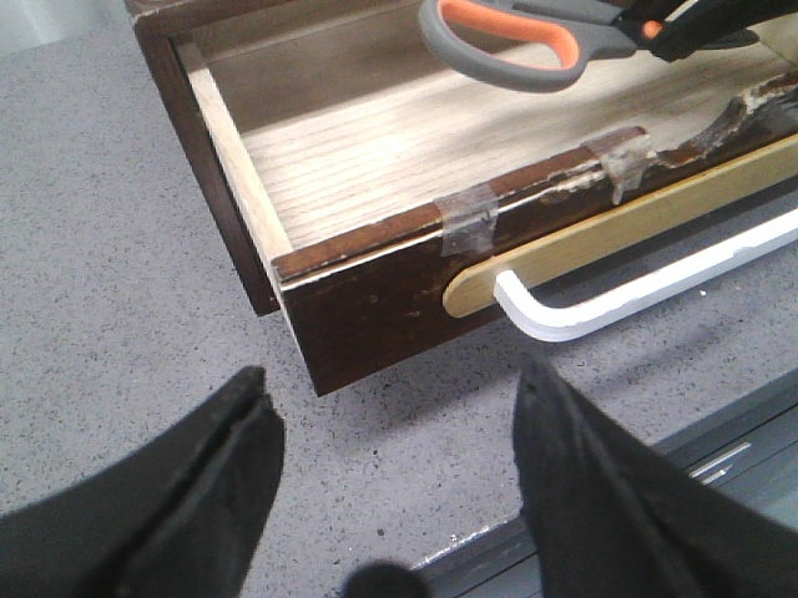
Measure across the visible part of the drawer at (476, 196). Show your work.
Real size ≈ 25.1 cm
Endpoints: (206, 196), (740, 196)
Apparent size = 740 − 206 = 534 px
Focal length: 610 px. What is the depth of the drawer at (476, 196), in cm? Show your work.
Distance from the camera = focal length × real size / apparent size = 610 × 25.1 / 534 = 28.7 cm
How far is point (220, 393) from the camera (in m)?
0.099
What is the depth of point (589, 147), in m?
0.213
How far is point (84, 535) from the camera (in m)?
0.064
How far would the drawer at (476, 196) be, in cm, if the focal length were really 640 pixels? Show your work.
Distance from the camera = focal length × real size / apparent size = 640 × 25.1 / 534 = 30.1 cm
